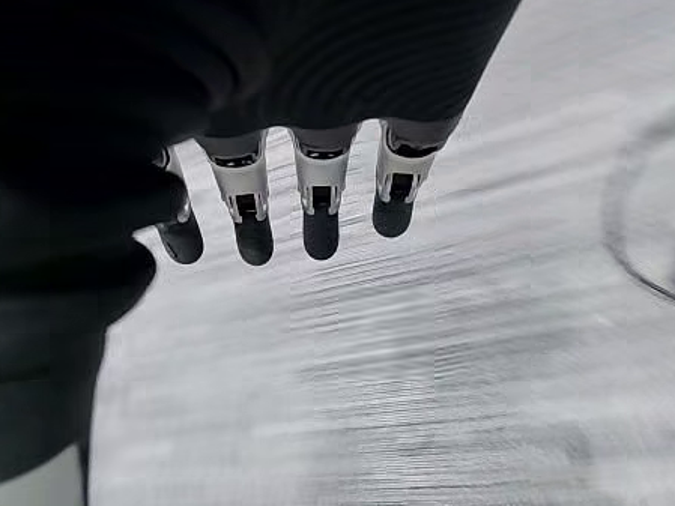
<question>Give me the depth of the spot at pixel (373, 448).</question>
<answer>0.675 meters.</answer>
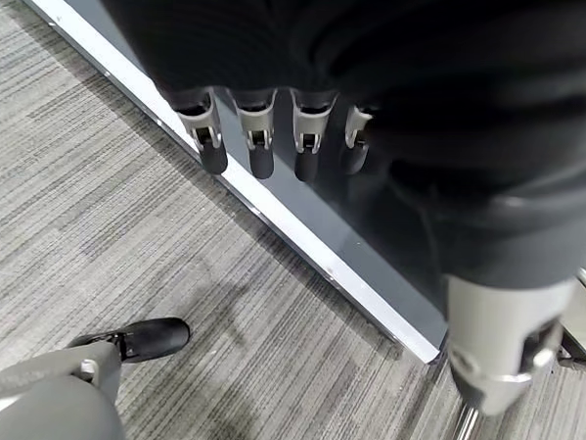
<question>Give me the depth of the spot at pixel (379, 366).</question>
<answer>0.672 meters.</answer>
